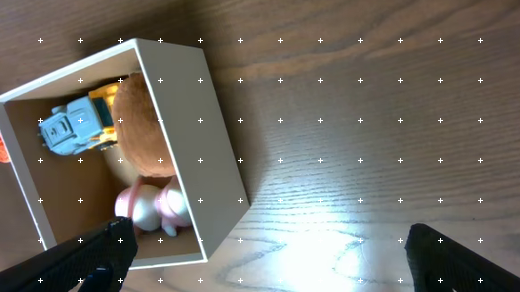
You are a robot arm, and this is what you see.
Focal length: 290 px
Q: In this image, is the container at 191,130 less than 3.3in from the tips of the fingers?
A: no
